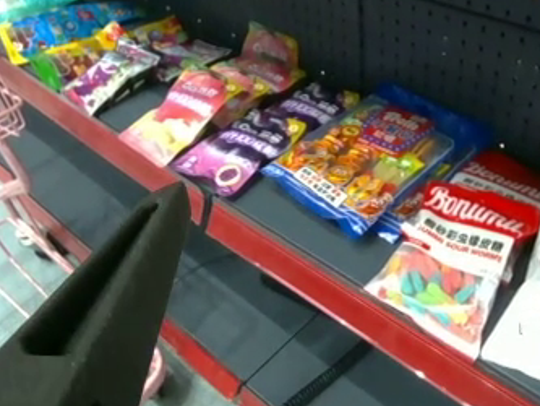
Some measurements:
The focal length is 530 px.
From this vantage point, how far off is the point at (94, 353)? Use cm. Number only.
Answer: 8.5
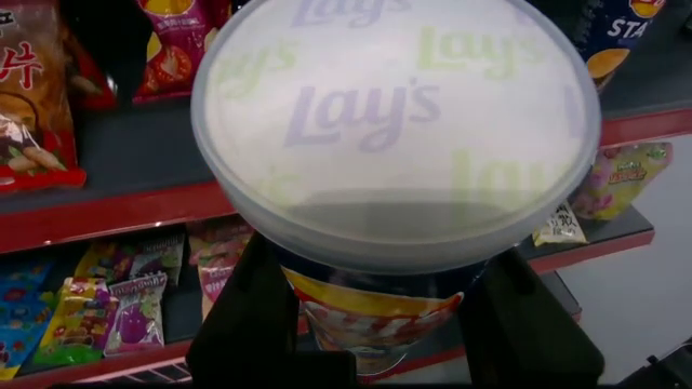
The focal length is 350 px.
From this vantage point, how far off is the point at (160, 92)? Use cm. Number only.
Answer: 46.3
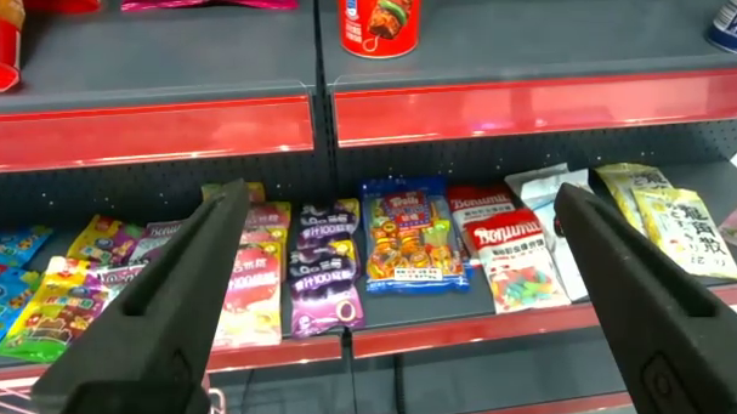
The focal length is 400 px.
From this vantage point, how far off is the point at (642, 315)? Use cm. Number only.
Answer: 8.2
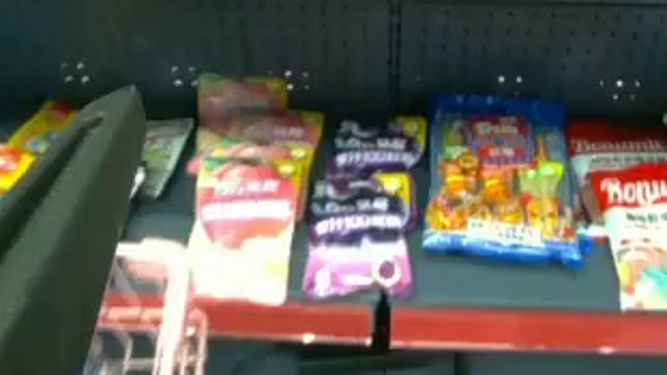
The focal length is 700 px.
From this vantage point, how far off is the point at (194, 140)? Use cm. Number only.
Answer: 88.8
